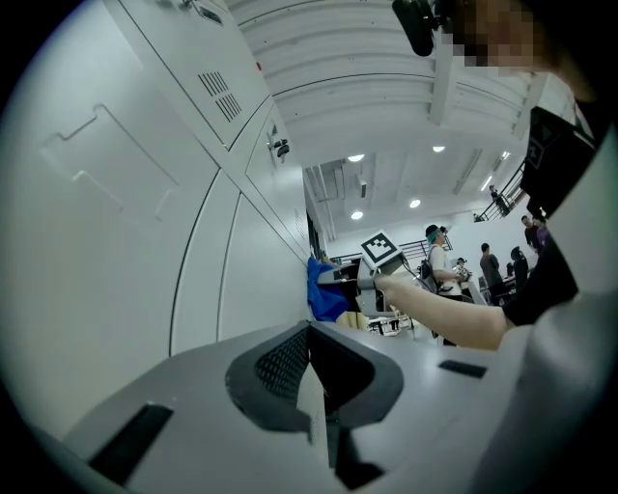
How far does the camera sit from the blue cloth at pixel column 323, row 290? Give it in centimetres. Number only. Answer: 31.4
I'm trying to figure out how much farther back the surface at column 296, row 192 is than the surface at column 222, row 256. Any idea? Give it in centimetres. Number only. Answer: 30.6
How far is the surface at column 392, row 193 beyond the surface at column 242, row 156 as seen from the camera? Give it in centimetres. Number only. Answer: 485.4
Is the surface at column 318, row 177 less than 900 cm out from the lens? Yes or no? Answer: yes
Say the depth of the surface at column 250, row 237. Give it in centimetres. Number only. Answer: 13.9
